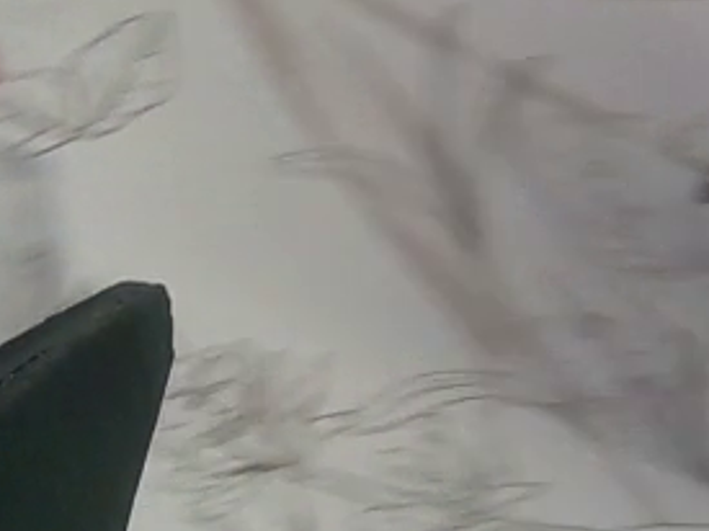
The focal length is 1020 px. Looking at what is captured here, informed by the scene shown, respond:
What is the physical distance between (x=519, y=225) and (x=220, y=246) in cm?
8.2

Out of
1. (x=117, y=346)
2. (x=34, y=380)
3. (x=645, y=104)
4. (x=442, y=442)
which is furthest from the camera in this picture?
(x=645, y=104)

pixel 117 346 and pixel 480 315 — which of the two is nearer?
pixel 117 346

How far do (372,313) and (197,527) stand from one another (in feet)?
0.227

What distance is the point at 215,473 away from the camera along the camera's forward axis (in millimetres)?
268

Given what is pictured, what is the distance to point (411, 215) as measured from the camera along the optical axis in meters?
0.282

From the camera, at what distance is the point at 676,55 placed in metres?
0.290

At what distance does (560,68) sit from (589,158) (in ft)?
0.095

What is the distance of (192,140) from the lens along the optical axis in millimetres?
290

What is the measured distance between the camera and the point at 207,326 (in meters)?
0.277

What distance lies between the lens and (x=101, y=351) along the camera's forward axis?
0.126 m

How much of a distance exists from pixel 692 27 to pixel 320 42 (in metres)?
0.111

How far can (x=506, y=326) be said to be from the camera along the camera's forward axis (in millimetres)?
273

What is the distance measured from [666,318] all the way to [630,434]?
0.109ft

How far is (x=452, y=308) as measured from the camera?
0.902ft

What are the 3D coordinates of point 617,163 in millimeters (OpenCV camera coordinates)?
(75, -29, 282)

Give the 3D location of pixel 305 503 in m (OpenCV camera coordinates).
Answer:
(-0.012, 0.060, 0.265)

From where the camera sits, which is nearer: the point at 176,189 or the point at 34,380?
the point at 34,380

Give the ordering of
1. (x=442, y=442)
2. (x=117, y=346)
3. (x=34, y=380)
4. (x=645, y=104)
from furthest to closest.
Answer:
(x=645, y=104)
(x=442, y=442)
(x=117, y=346)
(x=34, y=380)

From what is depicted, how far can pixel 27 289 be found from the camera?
0.282 meters

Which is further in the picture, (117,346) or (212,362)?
(212,362)

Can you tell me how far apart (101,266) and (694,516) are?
0.170 meters

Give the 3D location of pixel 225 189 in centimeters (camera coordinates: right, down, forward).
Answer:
(-3.5, -2.1, 28.6)
